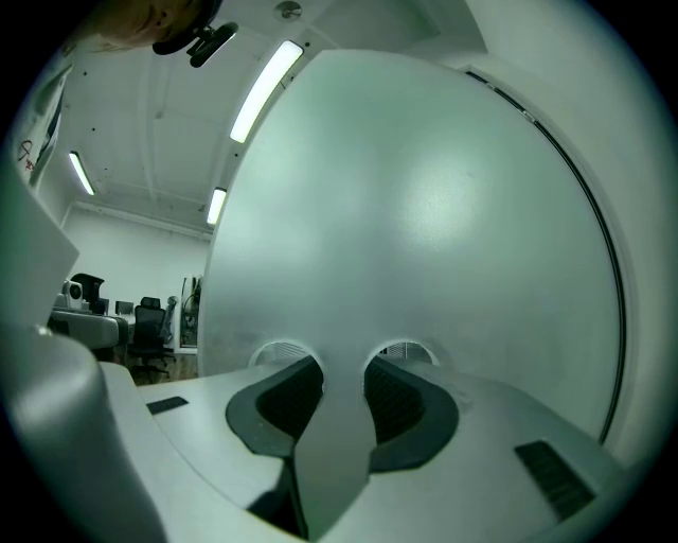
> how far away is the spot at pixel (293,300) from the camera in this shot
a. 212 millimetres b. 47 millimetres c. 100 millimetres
c.
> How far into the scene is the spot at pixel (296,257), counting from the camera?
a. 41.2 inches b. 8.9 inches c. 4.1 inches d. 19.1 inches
c.
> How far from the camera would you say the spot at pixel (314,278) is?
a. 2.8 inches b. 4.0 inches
b.
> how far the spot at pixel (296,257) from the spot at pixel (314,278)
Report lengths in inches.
0.7 inches
